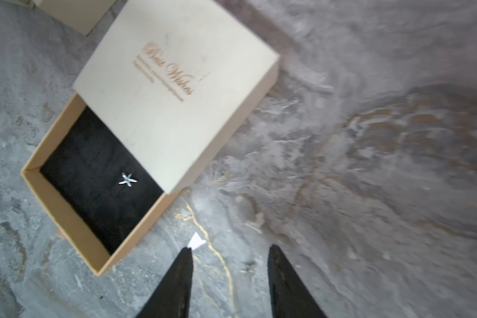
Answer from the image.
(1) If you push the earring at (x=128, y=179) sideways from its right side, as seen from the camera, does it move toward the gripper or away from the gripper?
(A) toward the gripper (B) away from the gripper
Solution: (B)
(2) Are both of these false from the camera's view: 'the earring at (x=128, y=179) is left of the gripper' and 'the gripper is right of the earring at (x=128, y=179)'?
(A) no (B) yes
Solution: (A)
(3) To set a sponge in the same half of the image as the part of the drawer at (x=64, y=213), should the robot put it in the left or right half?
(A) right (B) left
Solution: (B)
